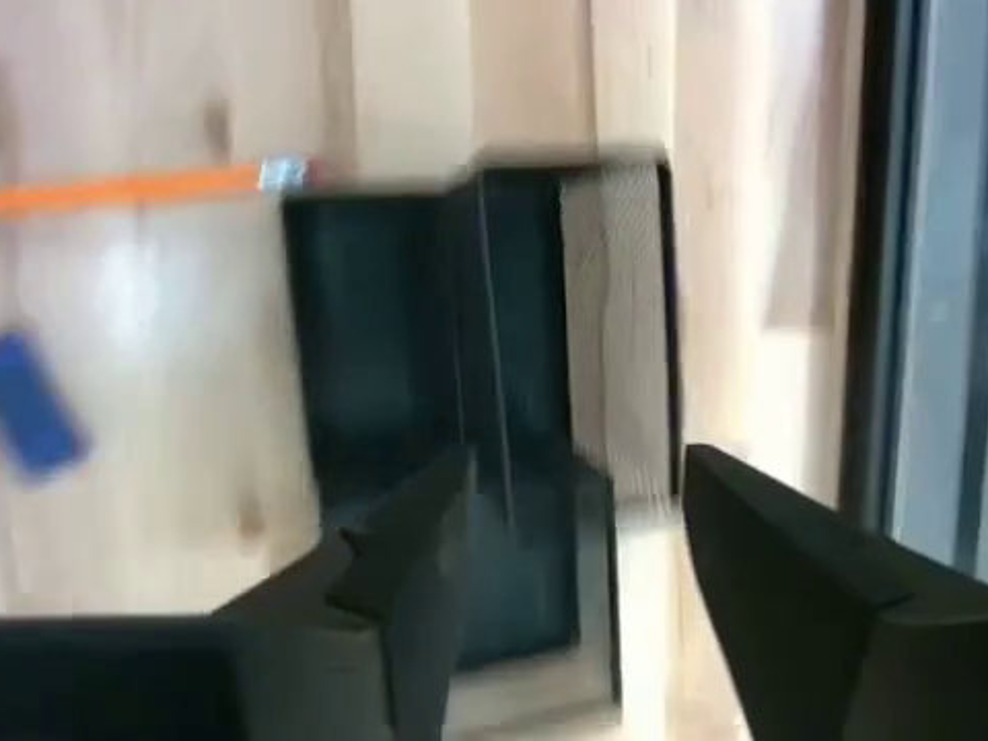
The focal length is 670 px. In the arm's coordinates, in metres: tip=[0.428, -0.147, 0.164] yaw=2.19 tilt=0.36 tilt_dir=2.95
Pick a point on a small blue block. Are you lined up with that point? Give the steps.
Small blue block: pixel (9, 381)
Going straight down, the gripper lands at: (445, 368)
Error right in the image ≈ -0.158 m
Error up in the image ≈ 0.000 m
Image right, in the arm's axes = (cos(yaw), sin(yaw)) = (cos(2.19), sin(2.19)) = (-0.580, 0.814)
Image up, in the arm's axes = (-sin(yaw), cos(yaw)) = (-0.814, -0.580)
Move = error right × image right + error up × image up = -0.158 × (-0.580, 0.814) + 0.000 × (-0.814, -0.580) = (0.092, -0.129) m
Target = tip + move = (0.428, -0.147) + (0.092, -0.129) = (0.520, -0.276) m
Distance to move = √(0.092² + (-0.129)²) = 0.158 m
Lined up (within 0.02 m)? 0.158 ≥ 0.02, so no
